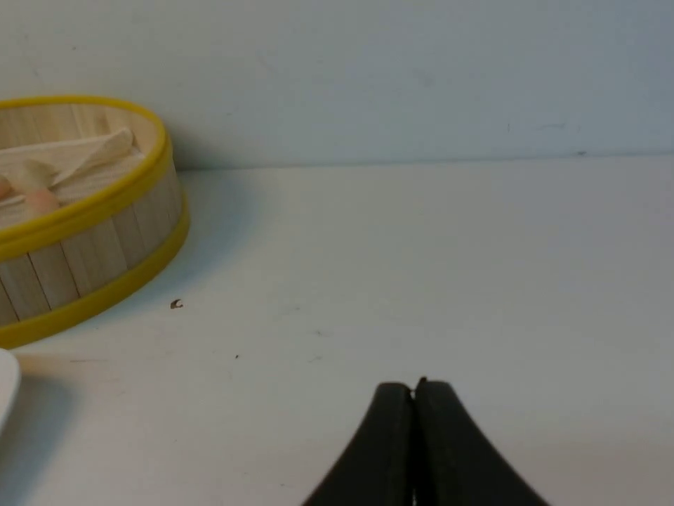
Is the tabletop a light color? Yes, it is
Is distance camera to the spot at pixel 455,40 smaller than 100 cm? Yes
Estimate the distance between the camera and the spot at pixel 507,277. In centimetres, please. About 40.8 cm
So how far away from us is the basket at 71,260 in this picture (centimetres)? About 39.7 cm
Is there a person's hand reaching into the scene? No, there is no hand in view.
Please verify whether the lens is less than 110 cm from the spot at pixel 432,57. Yes
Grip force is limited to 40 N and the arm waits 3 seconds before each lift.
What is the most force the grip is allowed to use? 40 N
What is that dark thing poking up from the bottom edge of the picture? The black gripper's fingers
